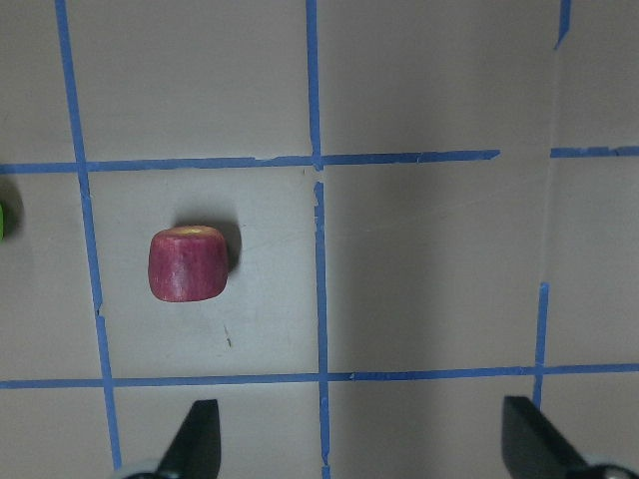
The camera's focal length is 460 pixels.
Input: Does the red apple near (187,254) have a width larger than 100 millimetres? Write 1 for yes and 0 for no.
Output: 0
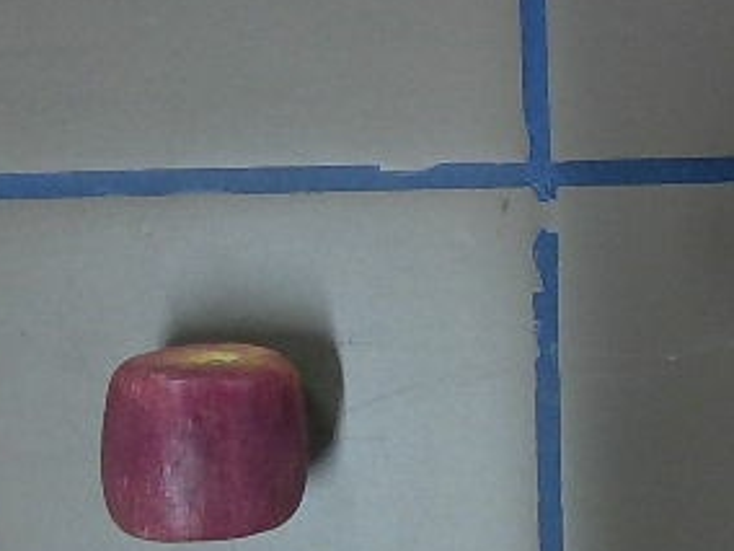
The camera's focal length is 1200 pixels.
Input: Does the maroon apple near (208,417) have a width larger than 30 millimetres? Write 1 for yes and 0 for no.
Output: 1
